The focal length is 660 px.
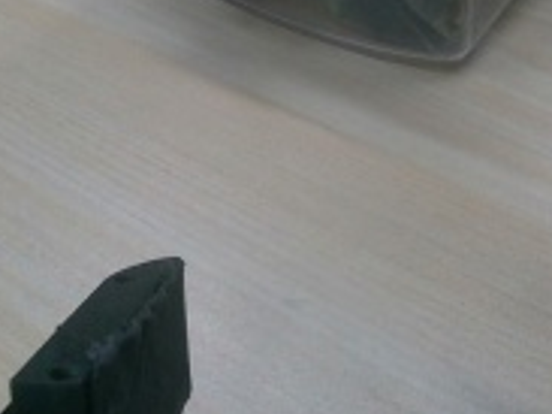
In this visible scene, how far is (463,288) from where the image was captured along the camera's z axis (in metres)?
0.135

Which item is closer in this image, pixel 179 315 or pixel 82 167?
pixel 179 315

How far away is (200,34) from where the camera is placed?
20.0cm

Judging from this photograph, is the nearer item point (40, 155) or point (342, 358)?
point (342, 358)

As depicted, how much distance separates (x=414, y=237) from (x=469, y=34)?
0.059 metres

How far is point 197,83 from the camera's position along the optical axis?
0.186 m

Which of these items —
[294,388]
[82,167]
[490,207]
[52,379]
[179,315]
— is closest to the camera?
[52,379]

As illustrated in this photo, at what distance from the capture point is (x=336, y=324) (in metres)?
0.133

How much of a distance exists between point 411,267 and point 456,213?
19mm

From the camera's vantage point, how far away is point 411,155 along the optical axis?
16.1cm

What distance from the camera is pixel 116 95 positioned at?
0.186 m

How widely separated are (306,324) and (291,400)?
0.055ft

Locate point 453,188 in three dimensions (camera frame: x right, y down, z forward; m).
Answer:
(0.042, -0.004, 0.153)

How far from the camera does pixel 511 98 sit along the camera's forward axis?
170mm

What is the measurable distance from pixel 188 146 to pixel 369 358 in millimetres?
74

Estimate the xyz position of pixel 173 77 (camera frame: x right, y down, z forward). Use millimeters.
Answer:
(-28, -36, 189)

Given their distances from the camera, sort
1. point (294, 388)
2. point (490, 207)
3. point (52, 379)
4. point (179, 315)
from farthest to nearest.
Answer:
point (490, 207) → point (294, 388) → point (179, 315) → point (52, 379)

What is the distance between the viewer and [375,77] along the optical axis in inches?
7.11

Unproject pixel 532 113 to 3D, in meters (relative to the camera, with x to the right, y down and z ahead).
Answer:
(0.066, -0.024, 0.166)

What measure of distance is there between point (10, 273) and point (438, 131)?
107 mm

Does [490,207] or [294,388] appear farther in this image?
[490,207]

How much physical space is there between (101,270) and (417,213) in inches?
2.85

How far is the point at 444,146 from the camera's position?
0.162 m
